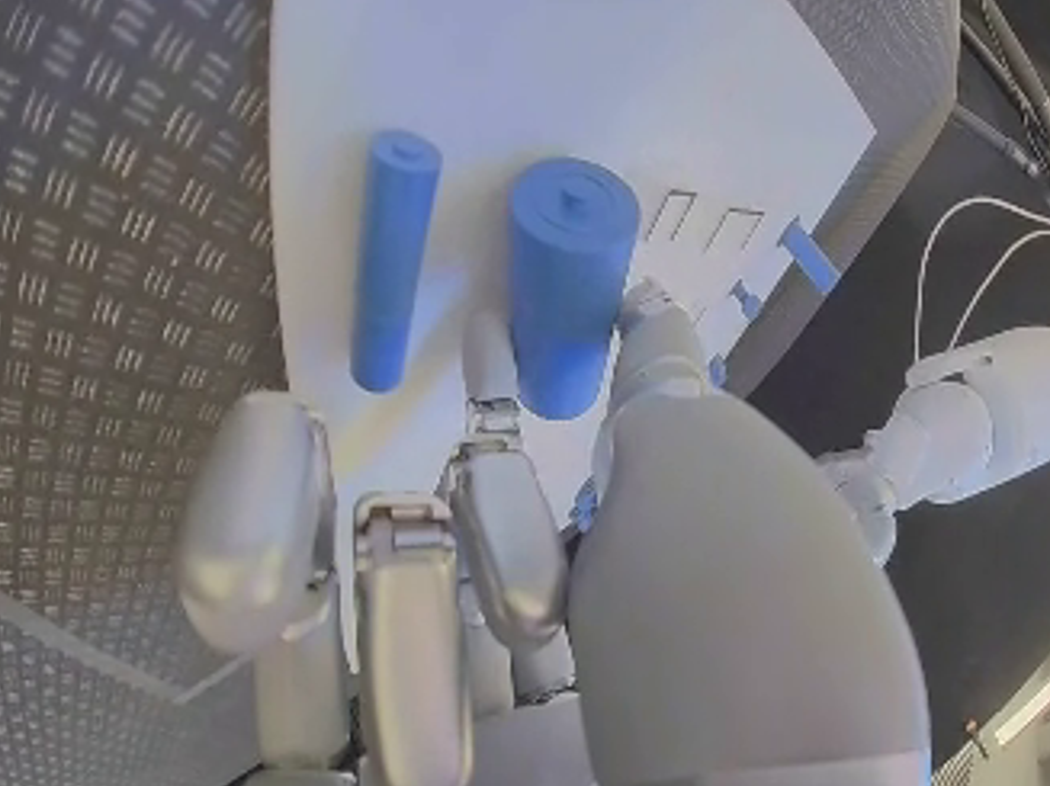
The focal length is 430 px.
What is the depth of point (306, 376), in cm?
10.0
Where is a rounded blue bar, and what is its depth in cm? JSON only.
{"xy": [402, 171], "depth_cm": 6.8}
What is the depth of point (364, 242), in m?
0.076
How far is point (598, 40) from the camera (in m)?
0.089
